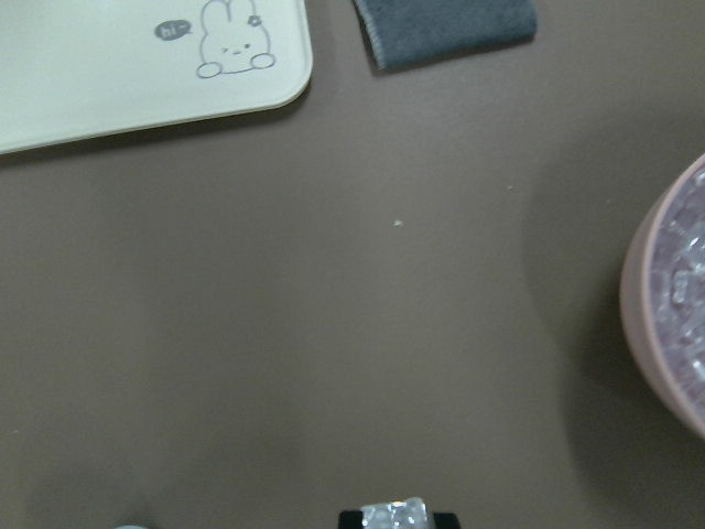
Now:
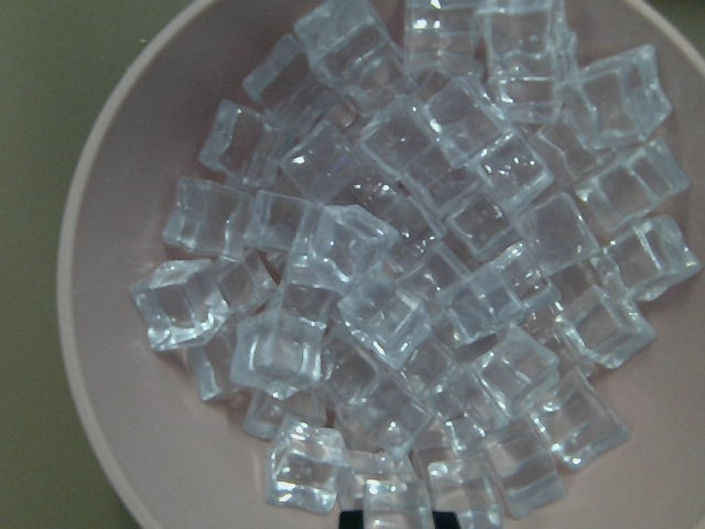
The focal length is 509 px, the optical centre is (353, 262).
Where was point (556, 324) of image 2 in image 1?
out of view
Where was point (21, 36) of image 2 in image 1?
[436, 186]
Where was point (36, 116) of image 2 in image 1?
[459, 235]
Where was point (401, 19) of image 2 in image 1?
out of view
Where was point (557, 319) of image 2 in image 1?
out of view
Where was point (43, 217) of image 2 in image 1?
[480, 300]
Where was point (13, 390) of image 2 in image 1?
[488, 413]
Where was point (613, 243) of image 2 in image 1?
out of view
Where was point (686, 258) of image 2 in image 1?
out of view
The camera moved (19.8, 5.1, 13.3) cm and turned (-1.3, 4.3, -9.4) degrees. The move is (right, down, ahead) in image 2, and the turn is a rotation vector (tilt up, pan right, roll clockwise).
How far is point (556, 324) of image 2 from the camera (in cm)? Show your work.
Match in image 1: out of view, so can't triangulate
Depth by eye ≈ 18.7 cm
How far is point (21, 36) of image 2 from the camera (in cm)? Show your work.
Match in image 1: (436, 186)
Lens distortion: small
With the camera's turn undone = (436, 186) rotated by (1.3, -4.3, 9.4) degrees = (410, 186)
Disparity in x = 410 - 21 = 389 px
Pixels from centre = 410 - 353 = 57 px
Depth = (focal length × move right - pixels from centre × move ahead) / disparity = (509 × 19.8 - 57 × 13.3) / 389 = (10078.2 - 758.1) / 389 = 9320.1 / 389 = 24.0 cm
